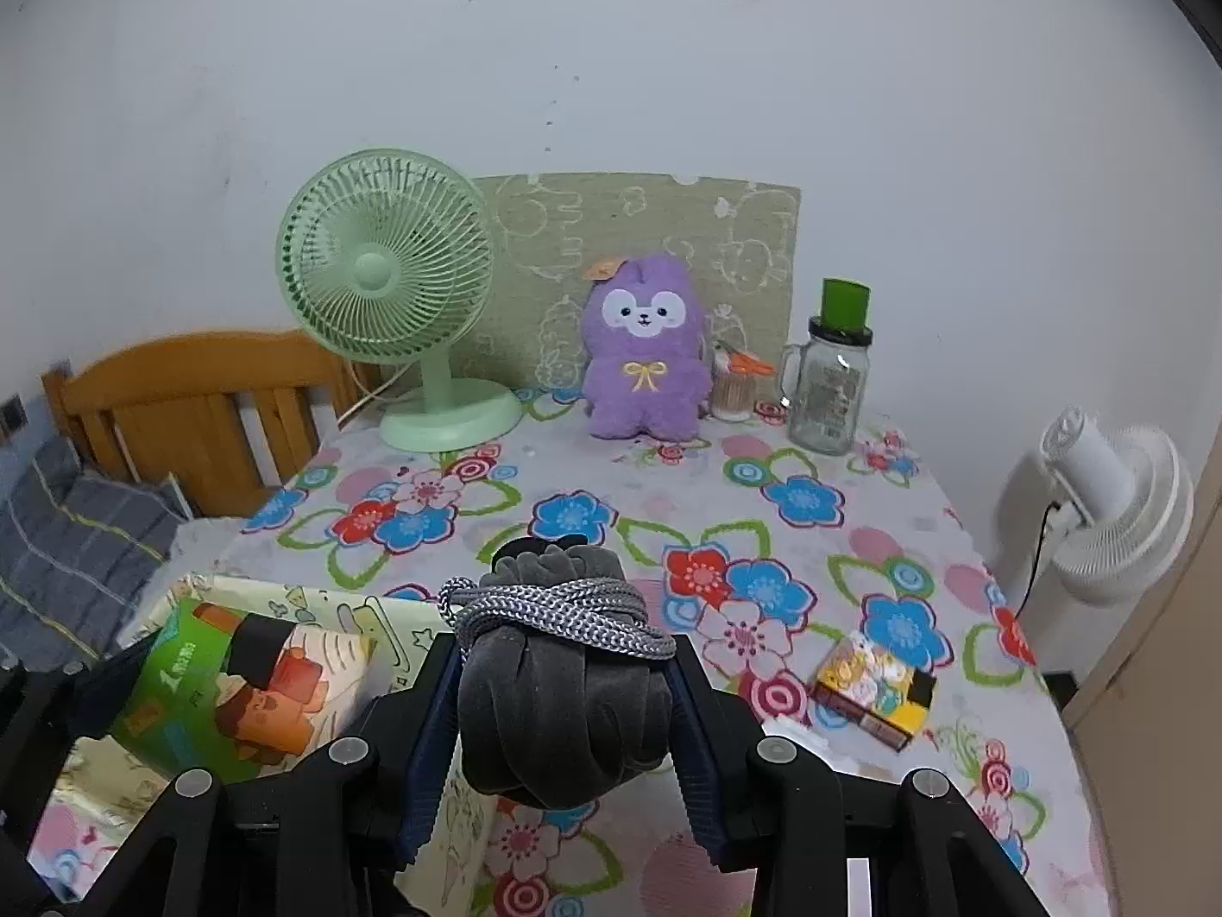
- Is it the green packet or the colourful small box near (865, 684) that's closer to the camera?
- the green packet
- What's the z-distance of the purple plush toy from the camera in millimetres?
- approximately 542 millimeters
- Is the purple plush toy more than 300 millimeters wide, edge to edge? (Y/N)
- N
